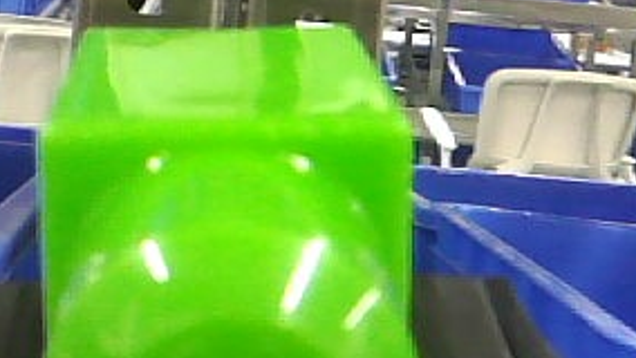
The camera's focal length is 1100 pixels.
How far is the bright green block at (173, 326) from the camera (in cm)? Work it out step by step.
Actual size: about 2.9 cm
Opposite edges: (47, 328), (405, 325)
Size in the image = sqrt((405 - 47)^2 + (328 - 325)^2) = 358 px
Distance from the camera = focal length * actual size / size in the image = 1100 * 2.9 / 358 = 8.9 cm
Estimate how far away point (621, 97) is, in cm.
240.1
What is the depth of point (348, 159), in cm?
9.3
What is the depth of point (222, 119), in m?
0.092
